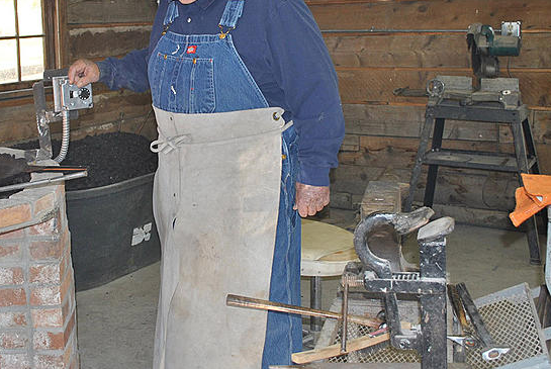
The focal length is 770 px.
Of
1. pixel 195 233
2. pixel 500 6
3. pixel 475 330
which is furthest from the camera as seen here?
pixel 500 6

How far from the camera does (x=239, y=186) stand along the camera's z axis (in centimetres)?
235

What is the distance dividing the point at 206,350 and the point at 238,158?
0.62 meters

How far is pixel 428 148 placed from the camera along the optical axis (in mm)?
4962

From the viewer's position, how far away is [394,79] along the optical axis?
509cm

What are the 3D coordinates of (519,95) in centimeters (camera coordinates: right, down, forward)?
(135, -50, 445)

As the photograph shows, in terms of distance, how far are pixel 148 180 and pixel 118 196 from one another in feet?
0.71

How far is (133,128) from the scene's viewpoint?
5.14m

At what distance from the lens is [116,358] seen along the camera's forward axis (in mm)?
3276

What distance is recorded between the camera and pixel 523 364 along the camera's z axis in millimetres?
2040

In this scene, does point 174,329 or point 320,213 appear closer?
point 174,329

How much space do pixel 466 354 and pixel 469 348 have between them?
0.07m

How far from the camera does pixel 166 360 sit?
2538 mm

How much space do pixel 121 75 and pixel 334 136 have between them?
2.98ft

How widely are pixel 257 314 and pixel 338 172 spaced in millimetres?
3071

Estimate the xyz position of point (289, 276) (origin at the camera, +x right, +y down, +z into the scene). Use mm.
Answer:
(42, 289, 2482)

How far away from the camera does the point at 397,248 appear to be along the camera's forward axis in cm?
197

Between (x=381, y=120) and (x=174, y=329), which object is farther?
(x=381, y=120)

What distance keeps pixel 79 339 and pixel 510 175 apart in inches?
114

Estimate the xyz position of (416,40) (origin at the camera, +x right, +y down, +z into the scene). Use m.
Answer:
(0.89, -0.92, 4.98)

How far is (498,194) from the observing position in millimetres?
5014

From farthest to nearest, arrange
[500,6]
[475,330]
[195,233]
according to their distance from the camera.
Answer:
1. [500,6]
2. [195,233]
3. [475,330]
